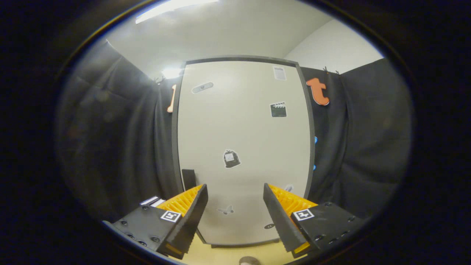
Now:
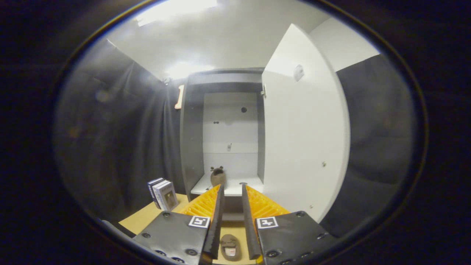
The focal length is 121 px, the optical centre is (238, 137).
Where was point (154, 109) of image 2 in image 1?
[144, 113]
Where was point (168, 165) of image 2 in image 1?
[160, 173]
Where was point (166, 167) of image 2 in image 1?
[158, 175]
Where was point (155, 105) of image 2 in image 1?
[145, 108]
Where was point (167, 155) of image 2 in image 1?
[161, 165]
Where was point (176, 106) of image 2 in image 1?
[168, 109]
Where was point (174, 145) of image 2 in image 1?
[168, 153]
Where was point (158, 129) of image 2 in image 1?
[148, 135]
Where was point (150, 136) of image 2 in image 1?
[140, 144]
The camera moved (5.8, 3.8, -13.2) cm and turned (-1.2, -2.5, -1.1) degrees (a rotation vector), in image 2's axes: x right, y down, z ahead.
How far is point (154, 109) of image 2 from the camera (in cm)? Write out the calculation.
In image 1: (144, 113)
Lens distortion: too large to triangulate
Depth ≈ 89.2 cm
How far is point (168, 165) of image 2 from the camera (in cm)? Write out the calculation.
In image 1: (160, 173)
Lens distortion: too large to triangulate
Depth ≈ 96.8 cm
